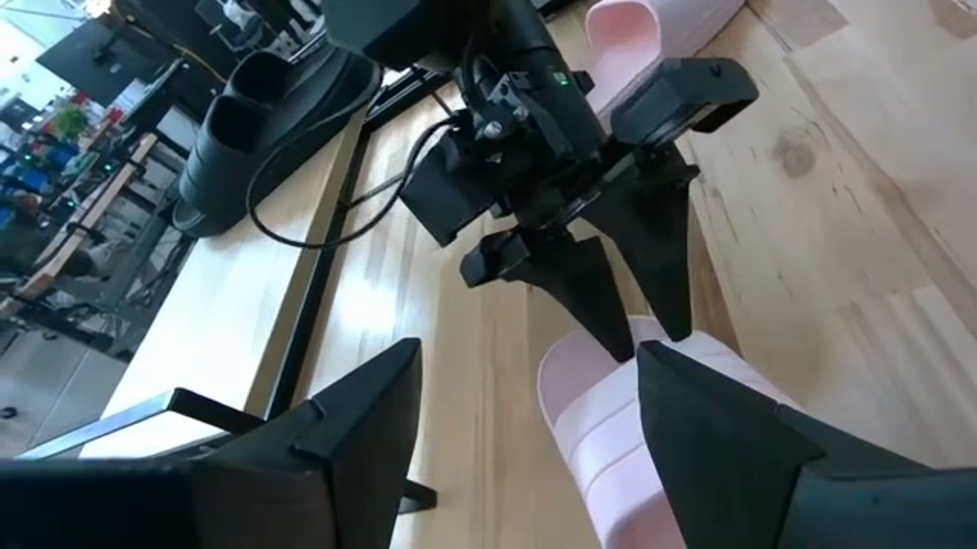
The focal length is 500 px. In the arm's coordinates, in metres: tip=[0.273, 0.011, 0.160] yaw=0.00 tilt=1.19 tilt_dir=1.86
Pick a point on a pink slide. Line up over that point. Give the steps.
Pink slide: at (643, 31)
Where the gripper would land: (753, 547)
Offset right in the picture ≈ 0.056 m, ignoring height (the point only appears left of the landing spot because of the viewpoint)
Offset up in the picture ≈ 0.380 m
Picture right, in the arm's axes = (cos(yaw), sin(yaw)) = (cos(0.00), sin(0.00)) = (1.000, 0.000)
Picture up, in the arm's axes = (-sin(yaw), cos(yaw)) = (0.000, 1.000)
Move = offset right × picture right + offset up × picture up = 0.056 × (1.000, 0.000) + 0.380 × (0.000, 1.000) = (0.056, 0.380) m
New position = tip + move = (0.273, 0.011) + (0.056, 0.380) = (0.329, 0.391) m
Distance to move = √(0.056² + 0.380²) = 0.384 m
Lined up already (within 0.02 m)? 0.384 ≥ 0.02, so no
